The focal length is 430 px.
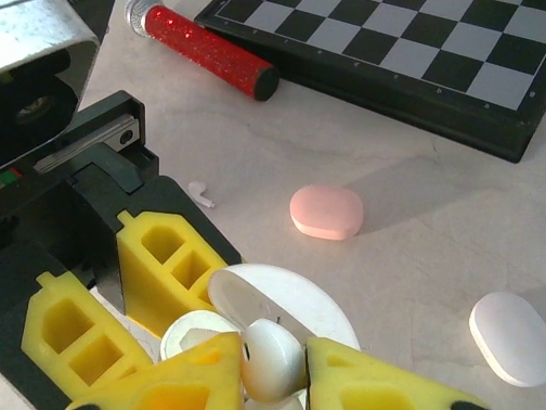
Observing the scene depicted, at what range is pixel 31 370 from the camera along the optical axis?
0.095 metres

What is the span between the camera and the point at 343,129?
40.8 cm

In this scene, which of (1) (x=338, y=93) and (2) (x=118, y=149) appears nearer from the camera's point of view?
(2) (x=118, y=149)

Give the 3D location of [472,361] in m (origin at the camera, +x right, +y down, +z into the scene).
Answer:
(0.136, 0.107, 0.291)

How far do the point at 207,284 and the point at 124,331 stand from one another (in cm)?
2.4

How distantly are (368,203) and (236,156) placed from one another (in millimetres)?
136

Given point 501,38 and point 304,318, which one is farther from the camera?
point 501,38

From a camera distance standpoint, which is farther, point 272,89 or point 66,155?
point 272,89

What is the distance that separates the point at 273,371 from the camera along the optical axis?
8.2 cm

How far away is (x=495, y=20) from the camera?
38.7 centimetres

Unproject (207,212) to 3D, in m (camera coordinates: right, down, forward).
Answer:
(-0.060, 0.006, 0.390)

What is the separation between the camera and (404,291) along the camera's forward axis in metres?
0.323

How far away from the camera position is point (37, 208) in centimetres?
11.6

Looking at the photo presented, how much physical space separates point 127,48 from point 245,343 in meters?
0.534

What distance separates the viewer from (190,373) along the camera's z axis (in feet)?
0.241

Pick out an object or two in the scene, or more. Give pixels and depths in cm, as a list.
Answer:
- white earbud (273, 359): 8.3 cm
- white closed case (515, 337): 27.1 cm
- pink closed case (326, 210): 34.0 cm

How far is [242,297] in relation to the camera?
109 millimetres
